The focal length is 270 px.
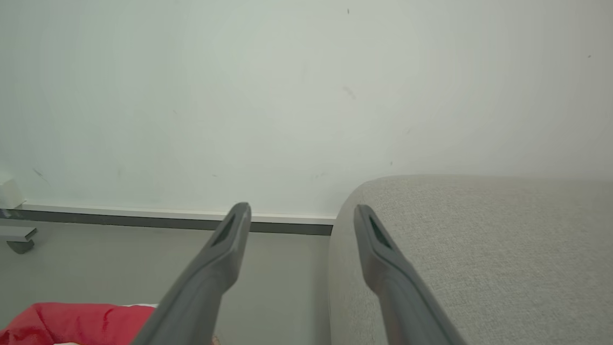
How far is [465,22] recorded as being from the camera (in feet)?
1.846

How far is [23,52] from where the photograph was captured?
24.27 inches

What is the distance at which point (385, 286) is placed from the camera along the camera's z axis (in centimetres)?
7.3

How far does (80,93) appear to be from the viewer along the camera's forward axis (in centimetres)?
65.7

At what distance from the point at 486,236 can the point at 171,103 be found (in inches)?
27.53

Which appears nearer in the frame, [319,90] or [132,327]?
[132,327]

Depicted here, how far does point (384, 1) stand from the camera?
0.556m

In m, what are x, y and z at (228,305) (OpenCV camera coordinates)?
(-0.187, 0.316, 0.594)

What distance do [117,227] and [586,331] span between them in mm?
1057

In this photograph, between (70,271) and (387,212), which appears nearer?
(387,212)

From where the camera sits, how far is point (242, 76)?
2.064 feet

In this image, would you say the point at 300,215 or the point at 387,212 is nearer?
the point at 387,212

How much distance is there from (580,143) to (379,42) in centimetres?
59.8

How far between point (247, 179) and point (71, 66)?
49.9 centimetres

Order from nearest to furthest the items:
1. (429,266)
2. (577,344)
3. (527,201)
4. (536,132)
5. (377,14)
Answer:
(577,344) < (429,266) < (527,201) < (377,14) < (536,132)

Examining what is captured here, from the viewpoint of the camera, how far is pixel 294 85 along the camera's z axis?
63.3 centimetres

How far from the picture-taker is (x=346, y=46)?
594 millimetres

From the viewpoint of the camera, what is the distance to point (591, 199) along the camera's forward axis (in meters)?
0.339

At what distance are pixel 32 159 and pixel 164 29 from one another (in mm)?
588

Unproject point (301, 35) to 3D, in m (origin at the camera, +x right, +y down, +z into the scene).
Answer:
(-0.013, -0.294, 0.589)

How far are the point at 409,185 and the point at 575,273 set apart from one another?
0.222 metres

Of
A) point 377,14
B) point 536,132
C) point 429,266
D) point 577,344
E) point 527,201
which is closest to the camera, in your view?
point 577,344

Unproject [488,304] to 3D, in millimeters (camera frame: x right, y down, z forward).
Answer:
(162, 117, 219)
